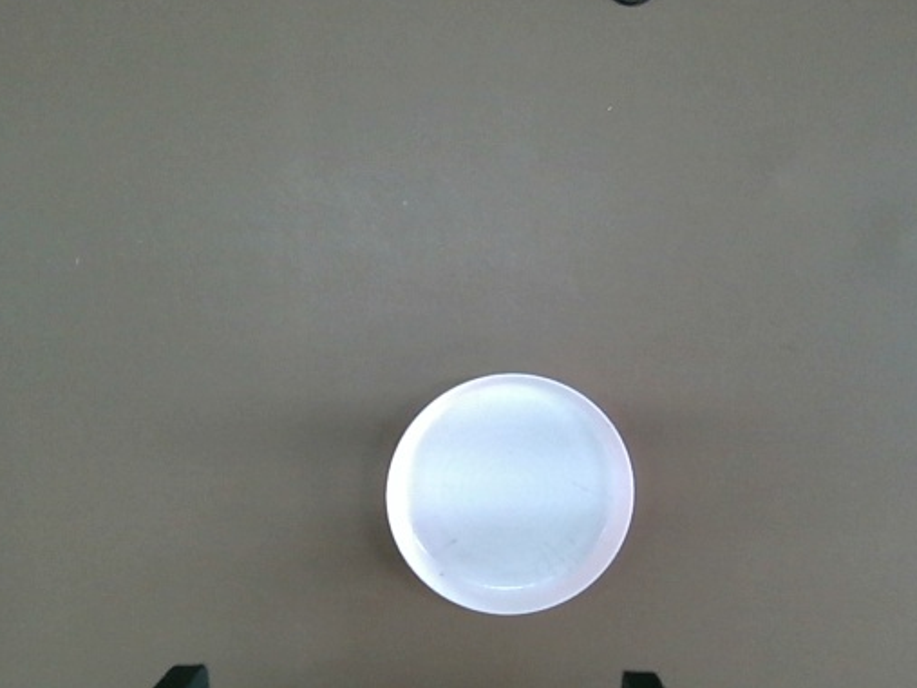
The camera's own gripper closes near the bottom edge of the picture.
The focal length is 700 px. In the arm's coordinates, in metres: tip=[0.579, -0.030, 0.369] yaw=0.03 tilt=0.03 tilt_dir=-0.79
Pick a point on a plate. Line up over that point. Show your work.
Plate: at (509, 478)
Where the gripper would land: (438, 445)
Error right in the picture: about 0.053 m
Error up in the picture: about -0.028 m
Picture right, in the arm's axes = (cos(yaw), sin(yaw)) = (cos(0.03), sin(0.03)) = (1.000, 0.030)
Picture up, in the arm's axes = (-sin(yaw), cos(yaw)) = (-0.030, 1.000)
Move = error right * picture right + error up * picture up = 0.053 * (1.000, 0.030) + (-0.028) * (-0.030, 1.000) = (0.054, -0.026) m
New position = tip + move = (0.579, -0.030) + (0.054, -0.026) = (0.633, -0.056) m
Length of the move = sqrt(0.054^2 + (-0.026)^2) = 0.060 m
Lined up to begin with (within 0.02 m)? 0.060 >= 0.02, so no
